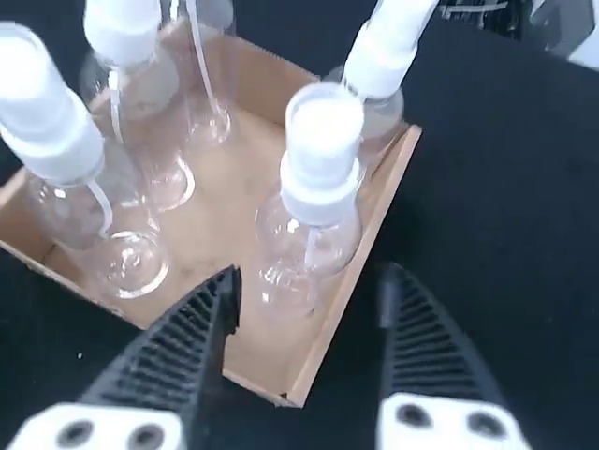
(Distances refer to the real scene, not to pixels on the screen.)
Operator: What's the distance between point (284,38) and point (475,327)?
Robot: 23.1 centimetres.
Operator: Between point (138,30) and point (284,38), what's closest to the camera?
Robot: Point (138,30).
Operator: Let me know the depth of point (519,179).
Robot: 27.8 centimetres.
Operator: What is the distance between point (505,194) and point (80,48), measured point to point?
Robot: 29.6 centimetres.
